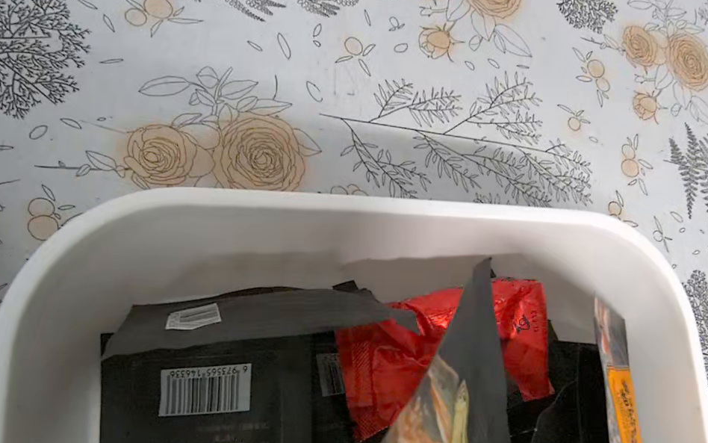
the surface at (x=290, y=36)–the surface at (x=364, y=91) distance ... 4.2 cm.
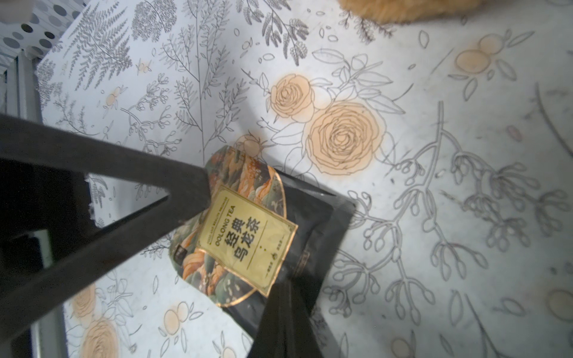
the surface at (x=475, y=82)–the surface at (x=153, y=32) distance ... 24.8 cm.
